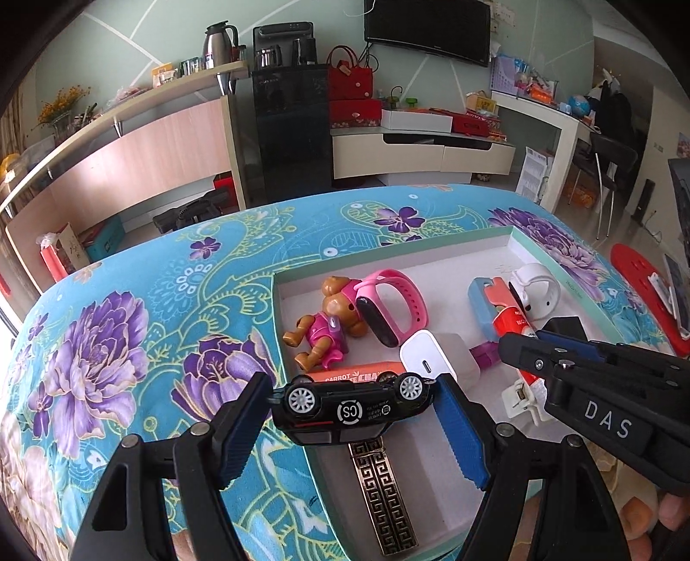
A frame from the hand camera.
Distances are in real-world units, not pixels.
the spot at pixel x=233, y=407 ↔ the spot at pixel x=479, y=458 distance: 8.0 cm.
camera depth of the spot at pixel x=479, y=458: 6.0 cm.
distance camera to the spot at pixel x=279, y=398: 9.1 cm.
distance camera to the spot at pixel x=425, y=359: 14.8 cm.
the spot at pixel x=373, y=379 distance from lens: 15.6 cm.
